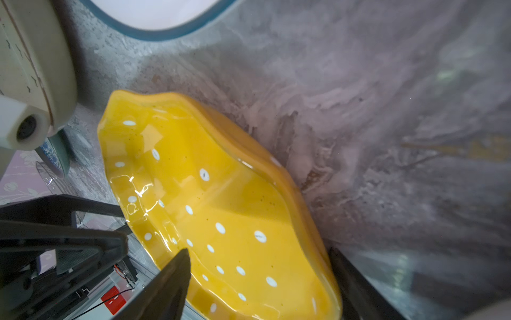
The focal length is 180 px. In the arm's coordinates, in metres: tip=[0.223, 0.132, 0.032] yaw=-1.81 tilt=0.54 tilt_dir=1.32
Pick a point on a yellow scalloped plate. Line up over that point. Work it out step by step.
Yellow scalloped plate: at (206, 195)
Going straight down, the gripper lands at: (267, 238)
Offset right in the image: about -0.046 m
Offset up in the image: about 0.012 m
Image right, in the arm's axes = (cos(yaw), sin(yaw)) = (cos(-1.81), sin(-1.81)) = (-0.237, -0.972)
Image up, in the arm's axes = (-sin(yaw), cos(yaw)) = (0.972, -0.237)
Move = offset right * image right + offset up * image up = -0.046 * (-0.237, -0.972) + 0.012 * (0.972, -0.237) = (0.023, 0.042) m
Goal = tip + move = (0.223, 0.132) + (0.023, 0.042) = (0.246, 0.174) m
Length of the move = sqrt(0.023^2 + 0.042^2) = 0.048 m
Lined up before moving (within 0.02 m)? 0.048 >= 0.02, so no
